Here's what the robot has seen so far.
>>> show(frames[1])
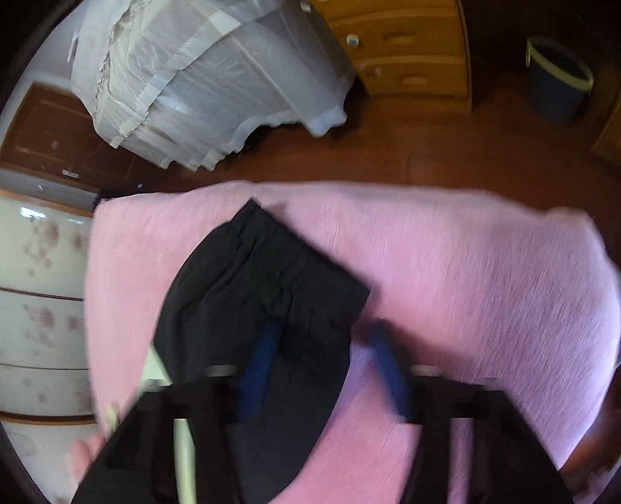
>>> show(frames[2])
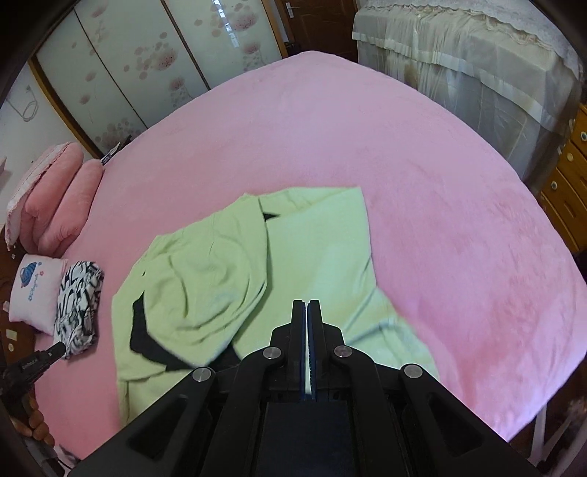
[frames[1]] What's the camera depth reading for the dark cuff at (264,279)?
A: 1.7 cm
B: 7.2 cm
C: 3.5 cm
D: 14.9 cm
D: 14.9 cm
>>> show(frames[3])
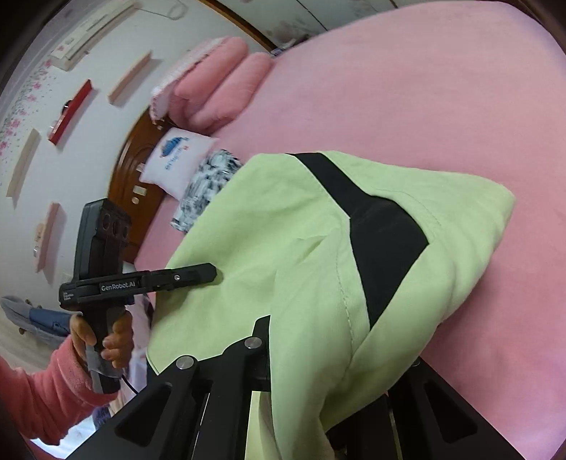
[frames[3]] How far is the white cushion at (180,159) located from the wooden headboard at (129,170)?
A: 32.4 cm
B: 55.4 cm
B: 55.4 cm
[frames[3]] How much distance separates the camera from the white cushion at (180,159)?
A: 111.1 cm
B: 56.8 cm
A: 111.1 cm
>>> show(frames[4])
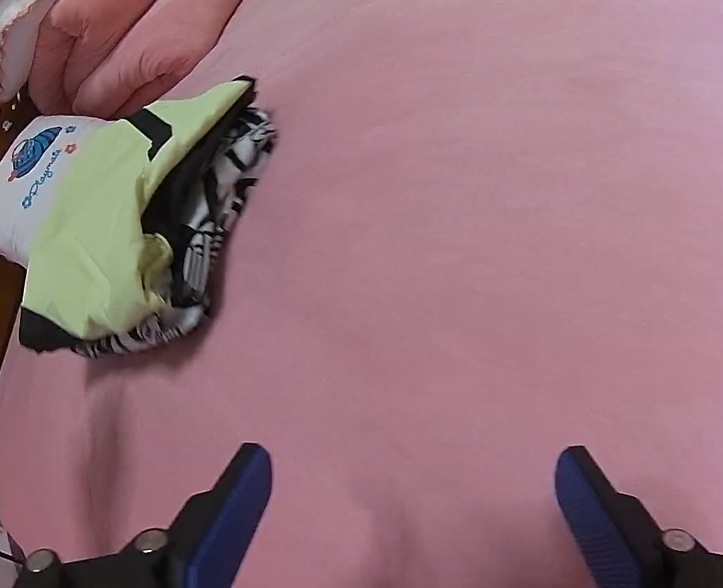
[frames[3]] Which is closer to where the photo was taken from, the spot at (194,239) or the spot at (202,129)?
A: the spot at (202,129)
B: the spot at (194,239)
B: the spot at (194,239)
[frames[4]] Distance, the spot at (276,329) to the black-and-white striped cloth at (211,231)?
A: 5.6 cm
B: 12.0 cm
B: 12.0 cm
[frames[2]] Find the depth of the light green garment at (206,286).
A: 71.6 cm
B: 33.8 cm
B: 33.8 cm
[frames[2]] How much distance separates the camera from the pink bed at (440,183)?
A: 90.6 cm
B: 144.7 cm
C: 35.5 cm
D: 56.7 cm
C: 35.5 cm
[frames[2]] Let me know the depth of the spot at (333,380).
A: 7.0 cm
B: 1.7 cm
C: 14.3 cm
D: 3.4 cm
A: 7.0 cm
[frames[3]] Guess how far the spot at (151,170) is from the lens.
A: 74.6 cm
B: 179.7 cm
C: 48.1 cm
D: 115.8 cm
D: 115.8 cm
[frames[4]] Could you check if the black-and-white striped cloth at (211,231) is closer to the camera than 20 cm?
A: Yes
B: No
B: No
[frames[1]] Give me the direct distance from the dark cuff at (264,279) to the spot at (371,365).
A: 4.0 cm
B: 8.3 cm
B: 8.3 cm
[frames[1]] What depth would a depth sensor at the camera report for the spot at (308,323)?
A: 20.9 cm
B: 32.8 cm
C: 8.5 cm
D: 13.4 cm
D: 13.4 cm
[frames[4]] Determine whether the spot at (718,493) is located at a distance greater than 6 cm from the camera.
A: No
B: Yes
B: Yes
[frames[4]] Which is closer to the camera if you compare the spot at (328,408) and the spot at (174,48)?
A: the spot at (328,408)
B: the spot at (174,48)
A: the spot at (328,408)
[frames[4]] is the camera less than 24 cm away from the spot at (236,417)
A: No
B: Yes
A: No
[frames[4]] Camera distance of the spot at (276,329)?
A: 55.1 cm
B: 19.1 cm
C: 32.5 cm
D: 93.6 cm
C: 32.5 cm
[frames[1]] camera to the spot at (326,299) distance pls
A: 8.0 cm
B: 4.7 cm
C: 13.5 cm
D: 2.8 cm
C: 13.5 cm
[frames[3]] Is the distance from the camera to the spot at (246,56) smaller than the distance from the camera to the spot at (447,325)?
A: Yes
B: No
B: No
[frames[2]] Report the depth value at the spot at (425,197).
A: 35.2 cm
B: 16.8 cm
A: 35.2 cm
